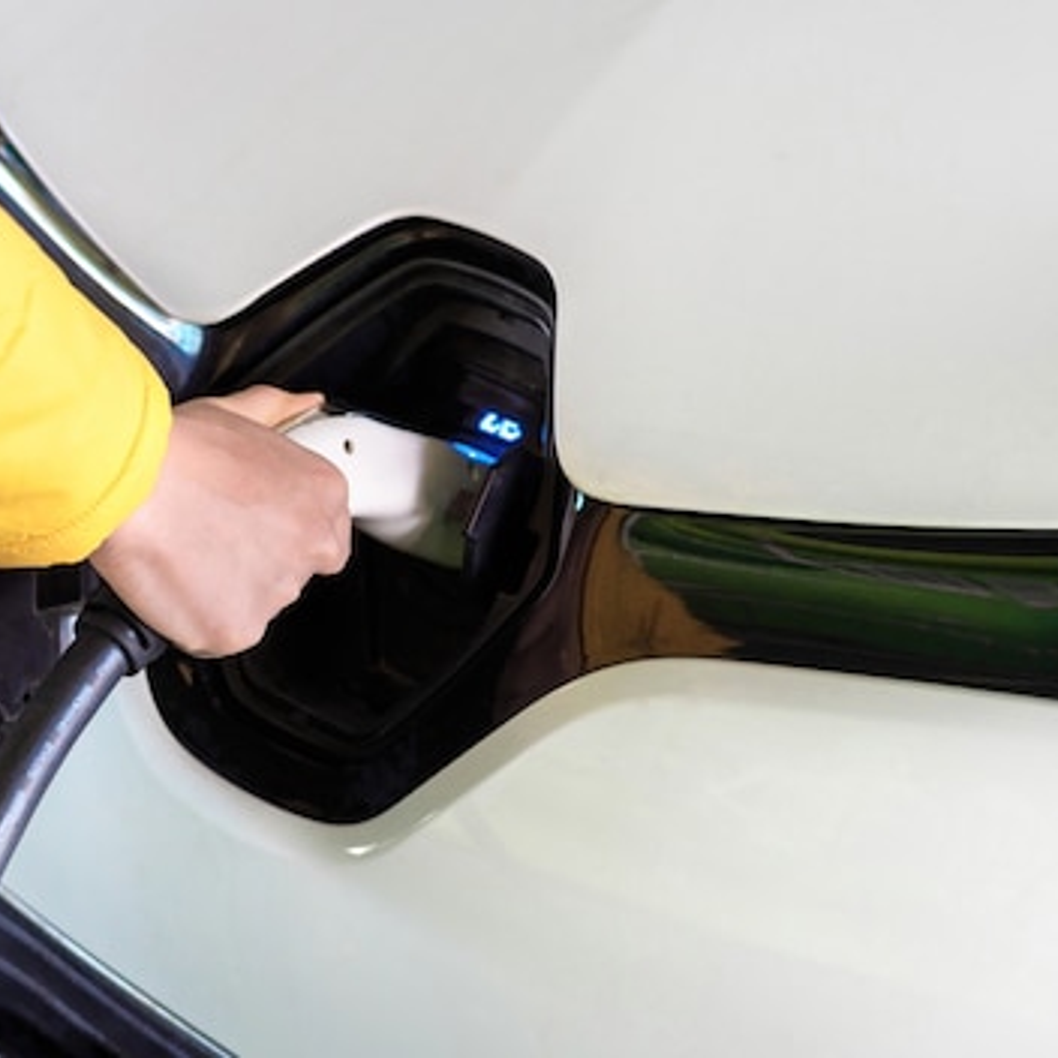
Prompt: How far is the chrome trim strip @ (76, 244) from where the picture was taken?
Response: 44.7 in

